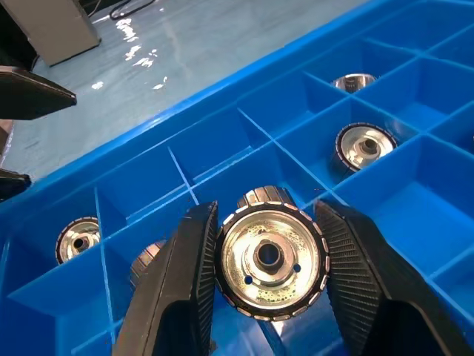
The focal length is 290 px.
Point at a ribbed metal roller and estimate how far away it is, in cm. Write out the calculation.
Position in the image: (272, 263)
Opposite edges: (230, 215), (309, 305)
Apparent span = √((309 − 230)² + (305 − 215)²) = 120 px
Real span ≈ 3.7 cm
Distance = focal length × real span ÷ apparent span = 290 × 3.7 ÷ 120 = 8.9 cm
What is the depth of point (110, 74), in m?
0.463
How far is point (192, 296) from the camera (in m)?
0.062
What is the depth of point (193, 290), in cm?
6.3
